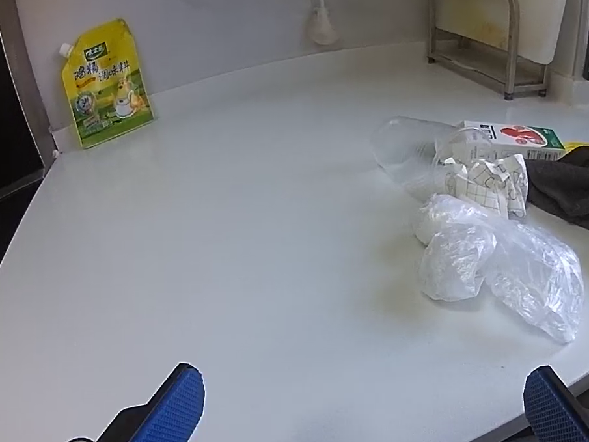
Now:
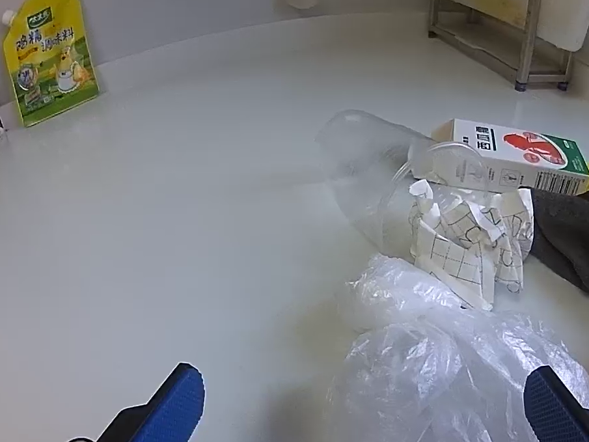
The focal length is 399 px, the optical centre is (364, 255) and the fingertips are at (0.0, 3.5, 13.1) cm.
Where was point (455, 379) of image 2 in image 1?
[495, 249]
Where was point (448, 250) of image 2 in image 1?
[476, 189]
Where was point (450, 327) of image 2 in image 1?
[486, 224]
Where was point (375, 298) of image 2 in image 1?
[439, 215]
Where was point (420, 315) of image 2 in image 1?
[467, 219]
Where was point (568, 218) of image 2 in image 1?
[549, 172]
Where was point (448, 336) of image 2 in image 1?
[486, 226]
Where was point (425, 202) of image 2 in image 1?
[457, 166]
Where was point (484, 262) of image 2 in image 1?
[499, 196]
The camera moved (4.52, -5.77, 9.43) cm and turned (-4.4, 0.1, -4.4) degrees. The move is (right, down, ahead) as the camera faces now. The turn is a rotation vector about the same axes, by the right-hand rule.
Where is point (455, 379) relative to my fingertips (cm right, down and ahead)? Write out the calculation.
Match in image 1: (495, 249)
Lens distortion: small
With the camera's turn undone = (495, 249) rotated by (4.4, -0.1, 4.4) degrees = (496, 228)
Parallax in y = 228 - 379 = -151 px
Pixels from centre = 228 - 255 = -27 px
Depth = (focal length * move down - pixels from centre * move ahead) / parallax = (399 * (-5.77) - (-27) * 9.43) / (-151) = (-2302.23 - (-254.61)) / (-151) = -2047.62 / (-151) = 13.6 cm
Right of the camera ~ 3.2 cm
Down from the camera ~ 4.4 cm
From the fingertips = (right, down, depth) - fingertips = (3.2, 4.4, 13.6) - (0.0, 3.5, 13.1) = (3.2, 0.9, 0.5) cm
Between the fingers? maybe
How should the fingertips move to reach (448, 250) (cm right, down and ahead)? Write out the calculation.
Match in image 1: (476, 189)
Lens distortion: small
With the camera's turn undone = (476, 189) rotated by (4.4, -0.1, 4.4) degrees = (483, 166)
Parallax in y = 166 - 250 = -84 px
Pixels from centre = 166 - 255 = -89 px
Depth = (focal length * move down - pixels from centre * move ahead) / parallax = (399 * (-5.77) - (-89) * 9.43) / (-84) = (-2302.23 - (-839.27)) / (-84) = -1462.96 / (-84) = 17.4 cm
Right of the camera = (x - centre x) * depth / focal length = (448 - 364) * 17.4 / 399 = 3.7 cm
Down from the camera = (y - centre y) * depth / focal length = (250 - 255) * 17.4 / 399 = -0.2 cm
From the fingertips = (right, down, depth) - fingertips = (3.7, -0.2, 17.4) - (0.0, 3.5, 13.1) = (3.7, -3.7, 4.3) cm
Between the fingers? no
